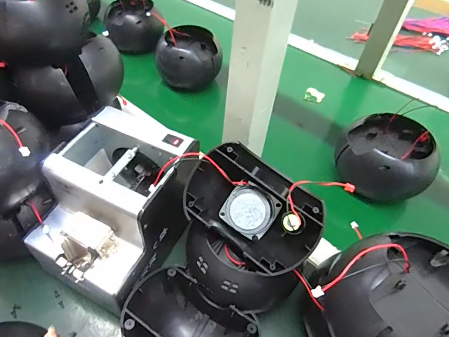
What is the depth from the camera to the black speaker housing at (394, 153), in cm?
49.7
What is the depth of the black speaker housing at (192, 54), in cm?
67.7
